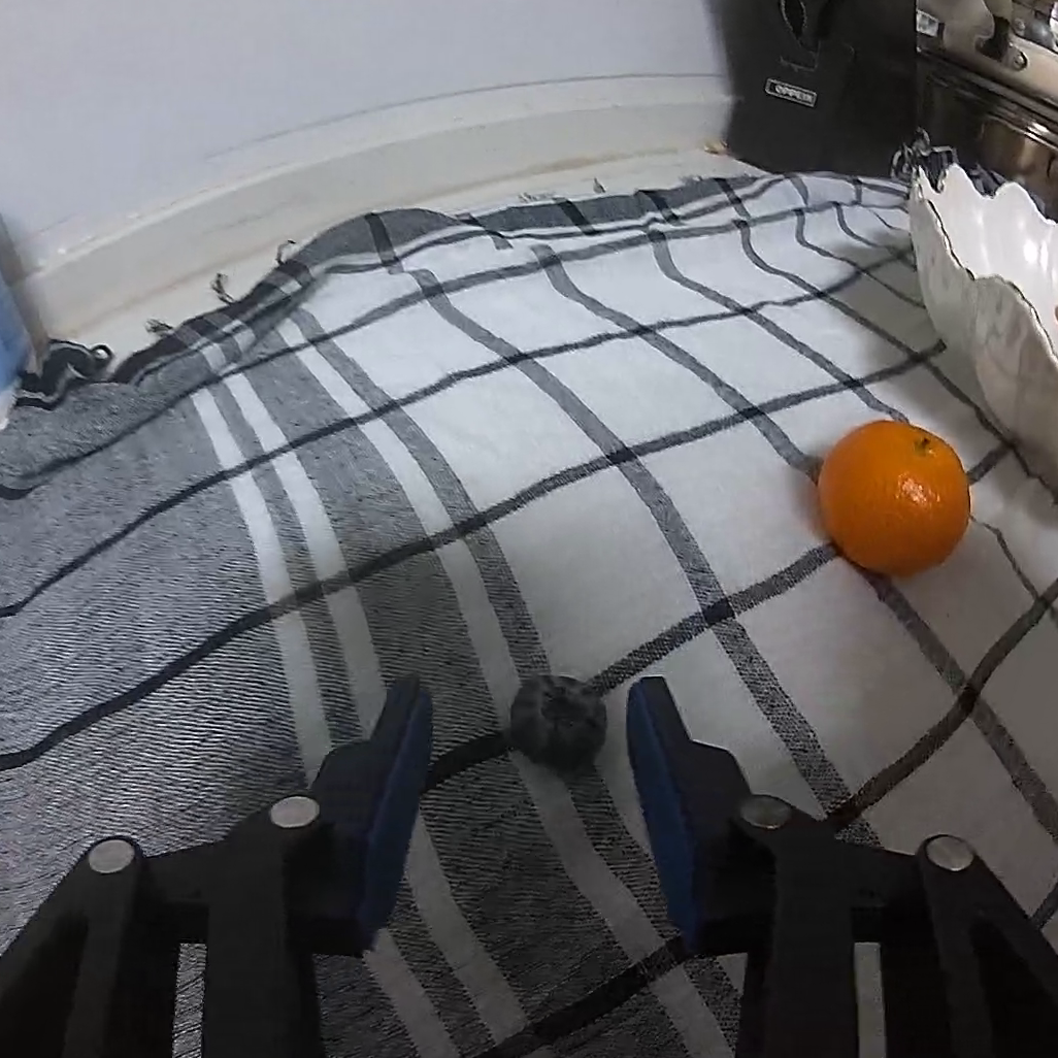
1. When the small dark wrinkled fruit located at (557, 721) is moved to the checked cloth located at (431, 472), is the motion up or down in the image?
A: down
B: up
B
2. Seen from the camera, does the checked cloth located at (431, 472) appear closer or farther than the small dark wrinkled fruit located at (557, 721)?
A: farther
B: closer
A
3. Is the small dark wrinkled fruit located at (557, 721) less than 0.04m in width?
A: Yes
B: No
A
